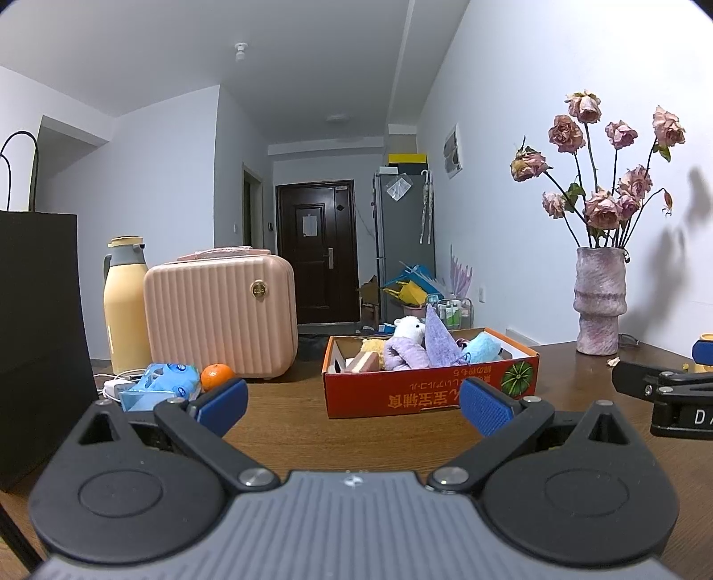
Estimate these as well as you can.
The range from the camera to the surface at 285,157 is 4.6 m.
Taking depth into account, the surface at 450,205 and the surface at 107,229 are 3.2 m apart.
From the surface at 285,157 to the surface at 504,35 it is 4.0 m.
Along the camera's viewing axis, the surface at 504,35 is 1.1 m out.
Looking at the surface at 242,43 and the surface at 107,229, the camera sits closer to the surface at 242,43.
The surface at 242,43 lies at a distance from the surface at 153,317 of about 2.4 m.
